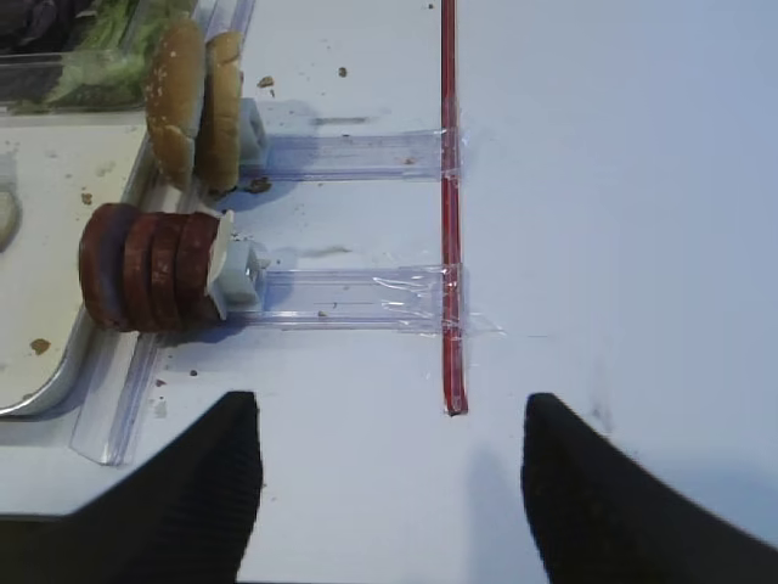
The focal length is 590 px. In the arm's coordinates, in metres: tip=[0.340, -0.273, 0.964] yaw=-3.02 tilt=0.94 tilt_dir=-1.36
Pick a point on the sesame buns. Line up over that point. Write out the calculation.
Sesame buns: at (193, 105)
Going straight down, the gripper lands at: (434, 552)
Offset right in the image ≈ -0.110 m
Offset up in the image ≈ 0.197 m
Image right, in the arm's axes = (cos(yaw), sin(yaw)) = (cos(-3.02), sin(-3.02)) = (-0.993, -0.121)
Image up, in the arm's axes = (-sin(yaw), cos(yaw)) = (0.121, -0.993)
Move = offset right * image right + offset up * image up = -0.110 * (-0.993, -0.121) + 0.197 * (0.121, -0.993) = (0.133, -0.182) m
Goal = tip + move = (0.340, -0.273) + (0.133, -0.182) = (0.473, -0.455) m
Distance to move = sqrt(0.133^2 + (-0.182)^2) = 0.225 m
Lined up already (within 0.02 m)? 0.225 >= 0.02, so no
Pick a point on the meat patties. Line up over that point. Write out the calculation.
Meat patties: at (146, 268)
Going straight down, the gripper lands at: (434, 552)
Offset right in the image ≈ -0.131 m
Offset up in the image ≈ 0.118 m
Image right, in the arm's axes = (cos(yaw), sin(yaw)) = (cos(-3.02), sin(-3.02)) = (-0.993, -0.121)
Image up, in the arm's axes = (-sin(yaw), cos(yaw)) = (0.121, -0.993)
Move = offset right * image right + offset up * image up = -0.131 * (-0.993, -0.121) + 0.118 * (0.121, -0.993) = (0.144, -0.101) m
Goal = tip + move = (0.340, -0.273) + (0.144, -0.101) = (0.484, -0.374) m
Distance to move = sqrt(0.144^2 + (-0.101)^2) = 0.176 m
Lined up already (within 0.02 m)? 0.176 >= 0.02, so no
